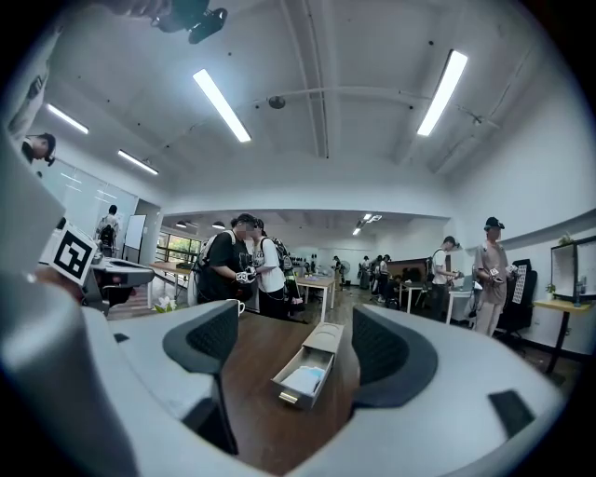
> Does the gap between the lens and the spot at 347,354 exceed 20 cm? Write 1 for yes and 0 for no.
1
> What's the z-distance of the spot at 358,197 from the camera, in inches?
around 99.1 in
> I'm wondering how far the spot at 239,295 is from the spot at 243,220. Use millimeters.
around 1392 mm
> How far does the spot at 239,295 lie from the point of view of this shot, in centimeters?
around 208.9 cm
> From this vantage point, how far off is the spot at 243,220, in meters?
around 1.384 m
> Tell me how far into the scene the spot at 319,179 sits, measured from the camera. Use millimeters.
around 2756 mm
